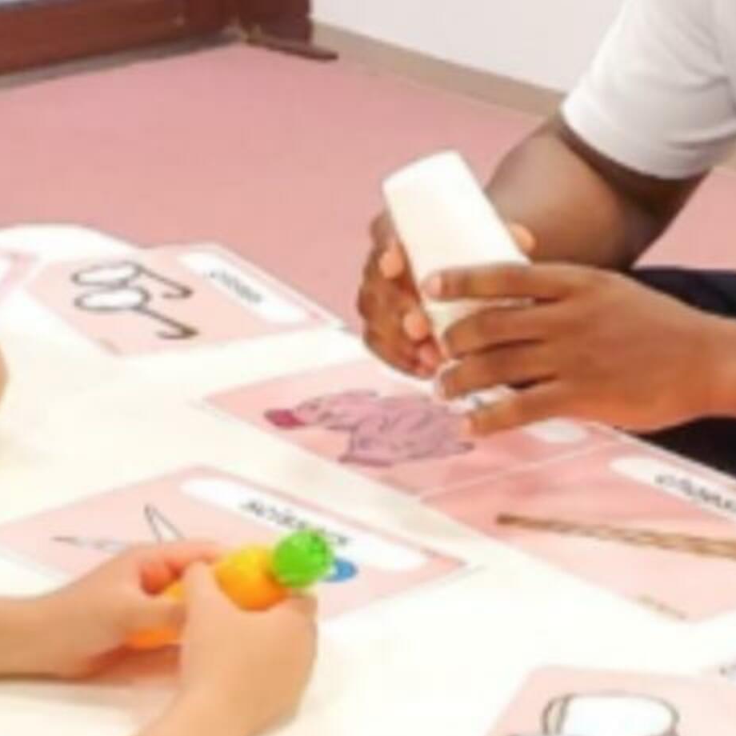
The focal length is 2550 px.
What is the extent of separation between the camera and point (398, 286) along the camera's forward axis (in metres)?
1.60

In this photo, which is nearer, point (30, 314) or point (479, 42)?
point (30, 314)

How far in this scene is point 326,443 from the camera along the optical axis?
1493 mm

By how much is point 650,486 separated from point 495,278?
144 mm

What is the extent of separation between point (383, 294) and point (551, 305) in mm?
182

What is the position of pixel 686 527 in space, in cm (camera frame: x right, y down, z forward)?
(17, 8, 136)

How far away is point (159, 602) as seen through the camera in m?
1.19

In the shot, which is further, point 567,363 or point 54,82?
point 54,82

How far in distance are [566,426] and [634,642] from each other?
0.32m

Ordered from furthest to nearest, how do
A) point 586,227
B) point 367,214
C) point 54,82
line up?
point 54,82
point 367,214
point 586,227

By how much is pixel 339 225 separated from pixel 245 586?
2553 millimetres

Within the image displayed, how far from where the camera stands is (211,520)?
53.9 inches

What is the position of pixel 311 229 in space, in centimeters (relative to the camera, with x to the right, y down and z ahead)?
(-8, -20, 371)

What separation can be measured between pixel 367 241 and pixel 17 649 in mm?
2432

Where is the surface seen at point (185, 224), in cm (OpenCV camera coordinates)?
(-27, -21, 374)

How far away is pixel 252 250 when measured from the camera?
142 inches

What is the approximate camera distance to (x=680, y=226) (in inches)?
146

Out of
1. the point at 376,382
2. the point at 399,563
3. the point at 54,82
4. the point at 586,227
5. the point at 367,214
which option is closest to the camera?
the point at 399,563

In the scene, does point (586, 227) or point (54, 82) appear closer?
point (586, 227)

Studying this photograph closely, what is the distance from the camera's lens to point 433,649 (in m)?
1.22

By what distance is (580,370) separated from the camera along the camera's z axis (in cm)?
148

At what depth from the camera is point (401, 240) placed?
4.93ft

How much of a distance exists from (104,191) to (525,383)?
8.21 ft
